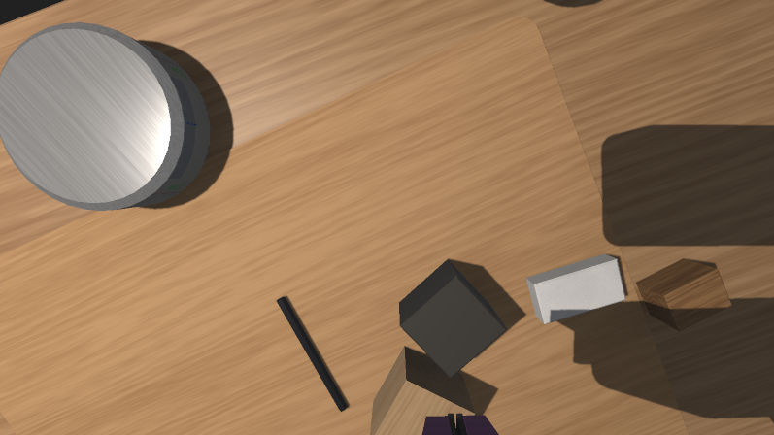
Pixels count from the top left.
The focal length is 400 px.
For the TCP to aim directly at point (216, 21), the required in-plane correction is 112 mm left and 142 mm up.
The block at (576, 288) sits 153 mm from the gripper's fingertips.
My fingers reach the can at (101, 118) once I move 151 mm left, 87 mm up and 100 mm forward.
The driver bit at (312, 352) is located 158 mm from the end effector's fingertips.
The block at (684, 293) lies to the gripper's right.
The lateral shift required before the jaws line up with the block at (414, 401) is 8 mm left.
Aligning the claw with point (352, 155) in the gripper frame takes 43 mm left and 73 mm up.
